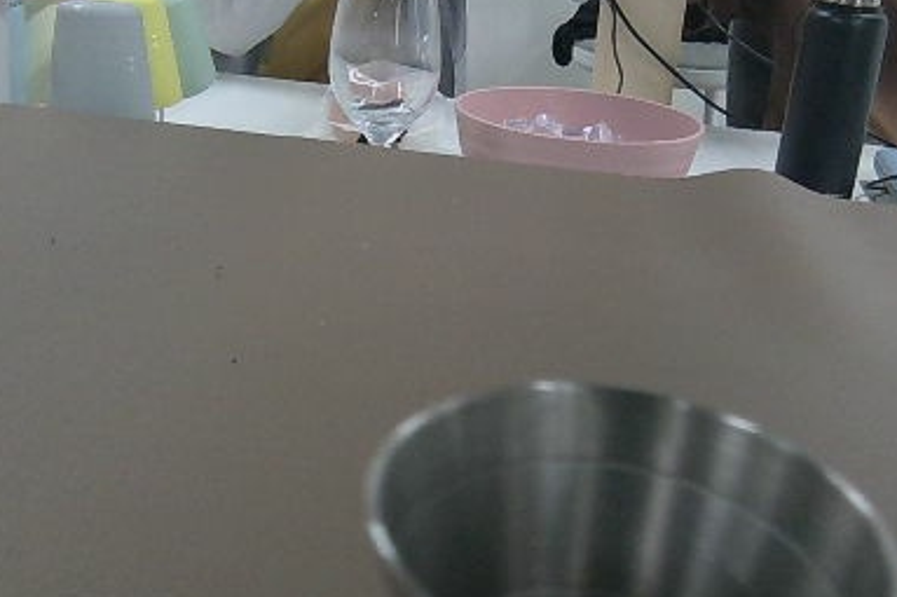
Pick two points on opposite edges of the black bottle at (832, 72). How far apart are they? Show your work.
Actual size ≈ 6.9 cm
Opposite edges: (796, 65), (877, 81)
Size in the image = √((877 - 796)² + (81 - 65)²) = 83 px
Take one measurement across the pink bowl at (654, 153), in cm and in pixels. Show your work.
Actual size ≈ 17.9 cm
Opposite edges: (458, 116), (698, 141)
Size in the image = √((698 - 458)² + (141 - 116)²) = 241 px
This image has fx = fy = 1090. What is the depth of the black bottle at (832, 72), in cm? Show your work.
Distance = focal length × actual size / size in the image = 1090 × 6.9 / 83 = 90.6 cm
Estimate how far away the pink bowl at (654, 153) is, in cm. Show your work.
Distance = focal length × actual size / size in the image = 1090 × 17.9 / 241 = 81.0 cm
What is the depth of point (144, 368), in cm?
37.0
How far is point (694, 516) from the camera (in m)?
0.12
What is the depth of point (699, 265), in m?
0.52
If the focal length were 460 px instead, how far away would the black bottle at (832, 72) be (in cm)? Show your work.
Distance = focal length × actual size / size in the image = 460 × 6.9 / 83 = 38.2 cm
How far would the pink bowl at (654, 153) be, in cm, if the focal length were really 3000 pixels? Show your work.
Distance = focal length × actual size / size in the image = 3000 × 17.9 / 241 = 222.8 cm
